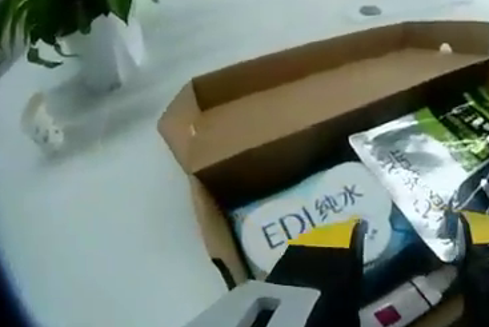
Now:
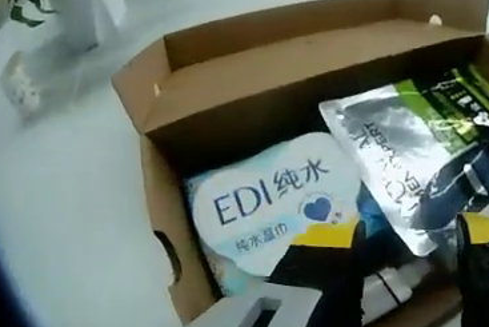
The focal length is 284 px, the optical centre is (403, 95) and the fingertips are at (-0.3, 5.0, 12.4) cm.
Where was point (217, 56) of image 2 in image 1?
[244, 95]
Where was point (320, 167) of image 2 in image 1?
[355, 192]
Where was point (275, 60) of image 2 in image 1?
[301, 97]
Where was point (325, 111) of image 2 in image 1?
[355, 143]
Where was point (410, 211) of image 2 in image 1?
[436, 224]
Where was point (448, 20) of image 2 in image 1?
[457, 47]
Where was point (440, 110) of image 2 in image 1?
[456, 132]
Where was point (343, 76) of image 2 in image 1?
[367, 110]
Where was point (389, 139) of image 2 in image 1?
[413, 163]
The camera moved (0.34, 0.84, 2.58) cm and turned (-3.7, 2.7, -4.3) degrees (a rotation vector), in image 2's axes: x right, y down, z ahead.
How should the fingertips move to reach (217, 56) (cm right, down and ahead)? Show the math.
In image 1: (244, 95)
Lens distortion: too large to triangulate
Depth by eye ≈ 25.1 cm
Right of the camera ≈ -19.7 cm
Down from the camera ≈ -4.1 cm
Offset = (right, down, depth) − fingertips = (-19.7, -4.1, 25.1) − (-0.3, 5.0, 12.4) = (-19.4, -9.1, 12.7) cm
Between the fingers? no
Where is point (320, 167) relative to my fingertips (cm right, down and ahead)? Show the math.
In image 1: (355, 192)
Lens distortion: small
With the camera's turn undone = (355, 192) rotated by (3.7, -2.7, 4.3) degrees = (336, 168)
Disparity in x = 336 − 320 = 16 px
Pixels from centre = 336 − 403 = -67 px
Depth = (focal length × move right − pixels from centre × move ahead) ÷ disparity = (284 × 0.34 − (-67) × 2.58) ÷ 16 = (96.56 − (-172.86)) ÷ 16 = 269.42 ÷ 16 = 16.8 cm
Right of the camera ≈ -5.2 cm
Down from the camera ≈ 4.5 cm
Offset = (right, down, depth) − fingertips = (-5.2, 4.5, 16.8) − (-0.3, 5.0, 12.4) = (-4.9, -0.5, 4.4) cm
Between the fingers? no
